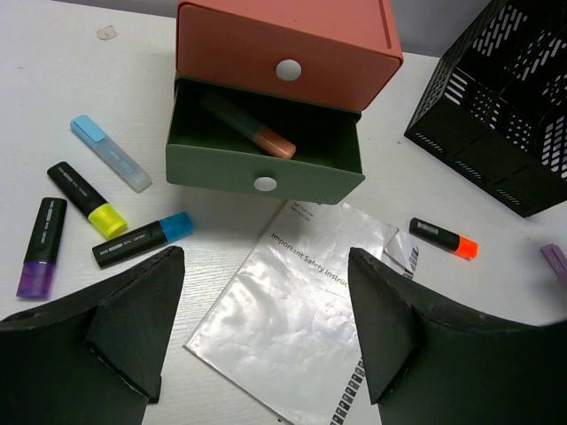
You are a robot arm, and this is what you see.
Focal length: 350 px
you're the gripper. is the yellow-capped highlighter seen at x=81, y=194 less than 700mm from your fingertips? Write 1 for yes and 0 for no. 1
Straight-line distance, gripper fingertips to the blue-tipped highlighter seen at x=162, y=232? ~262mm.
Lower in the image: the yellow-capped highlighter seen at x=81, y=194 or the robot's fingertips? The robot's fingertips.
